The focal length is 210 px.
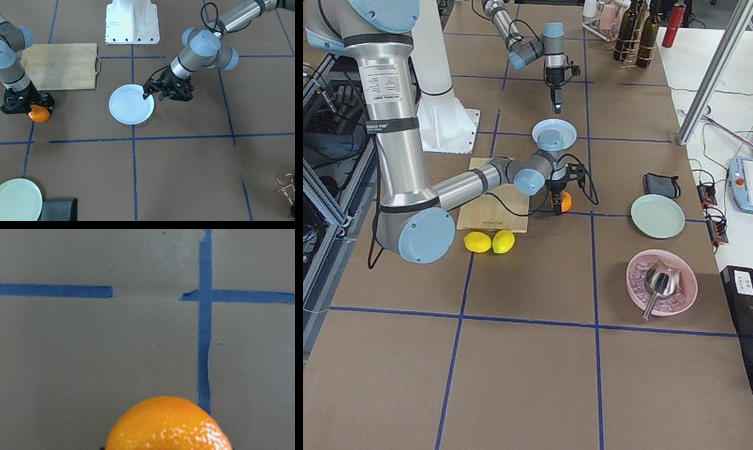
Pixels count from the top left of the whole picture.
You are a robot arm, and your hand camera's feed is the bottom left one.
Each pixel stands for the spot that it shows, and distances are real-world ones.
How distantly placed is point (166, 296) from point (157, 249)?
0.133 feet

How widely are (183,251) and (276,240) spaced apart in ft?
0.249

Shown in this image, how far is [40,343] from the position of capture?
0.545 ft

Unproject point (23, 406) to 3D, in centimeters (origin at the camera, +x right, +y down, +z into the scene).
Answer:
(-9.4, 5.1, 16.0)

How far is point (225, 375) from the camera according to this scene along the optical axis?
16.0 centimetres

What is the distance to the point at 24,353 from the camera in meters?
0.165

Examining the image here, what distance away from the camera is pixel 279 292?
16.7 centimetres

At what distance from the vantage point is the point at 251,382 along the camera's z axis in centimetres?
15.9

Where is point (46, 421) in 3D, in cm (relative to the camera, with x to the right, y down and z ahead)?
(-7.6, 6.2, 15.8)

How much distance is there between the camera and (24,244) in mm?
177

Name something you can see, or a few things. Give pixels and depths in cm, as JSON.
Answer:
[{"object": "orange", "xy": [168, 424], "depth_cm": 12.4}]

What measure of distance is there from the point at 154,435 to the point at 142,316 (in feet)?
0.284

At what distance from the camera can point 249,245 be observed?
17.3 cm

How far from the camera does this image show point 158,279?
171 mm

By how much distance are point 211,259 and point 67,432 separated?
174mm
